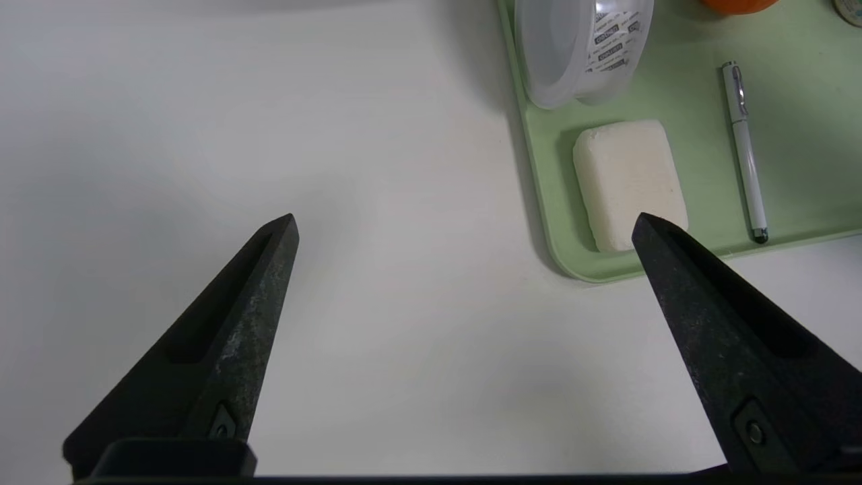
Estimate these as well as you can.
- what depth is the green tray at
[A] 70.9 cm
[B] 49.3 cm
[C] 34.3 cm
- C
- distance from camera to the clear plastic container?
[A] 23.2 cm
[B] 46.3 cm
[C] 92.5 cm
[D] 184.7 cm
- A
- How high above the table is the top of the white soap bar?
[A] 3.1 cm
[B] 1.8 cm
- A
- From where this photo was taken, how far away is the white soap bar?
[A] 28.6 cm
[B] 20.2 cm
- A
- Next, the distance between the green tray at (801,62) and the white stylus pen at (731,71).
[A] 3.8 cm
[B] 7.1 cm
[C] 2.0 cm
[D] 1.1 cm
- B
